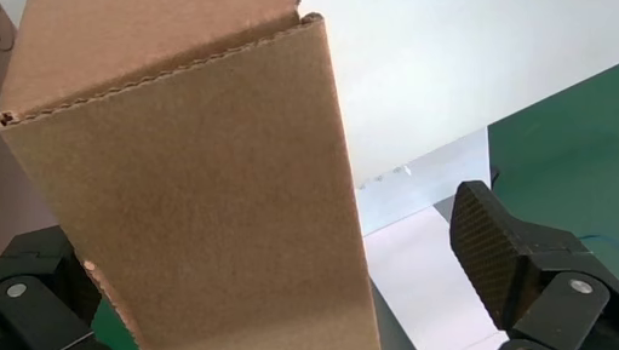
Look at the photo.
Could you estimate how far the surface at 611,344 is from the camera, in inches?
4.2 inches
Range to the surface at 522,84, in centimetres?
43.2 centimetres
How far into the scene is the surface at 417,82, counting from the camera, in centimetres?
39.5 centimetres
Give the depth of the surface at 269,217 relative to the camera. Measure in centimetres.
12.1 centimetres
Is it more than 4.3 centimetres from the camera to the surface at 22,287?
yep
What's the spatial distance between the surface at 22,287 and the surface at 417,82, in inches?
13.2 inches
